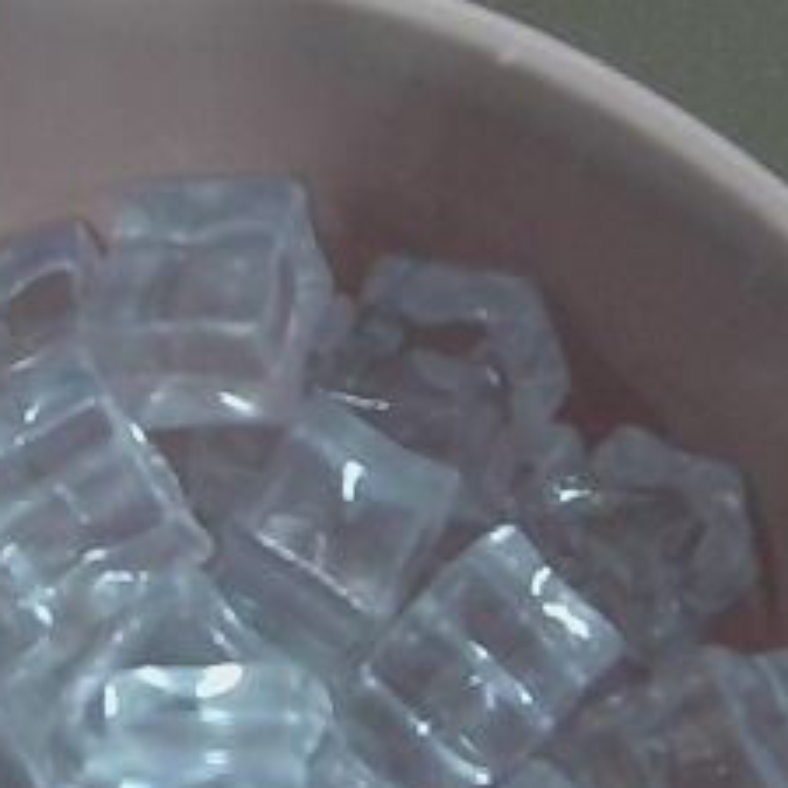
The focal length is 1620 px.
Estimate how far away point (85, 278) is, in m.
0.191
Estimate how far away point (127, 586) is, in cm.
18.5
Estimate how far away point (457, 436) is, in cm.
18.8
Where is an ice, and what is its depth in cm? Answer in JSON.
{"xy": [208, 302], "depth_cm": 18.8}
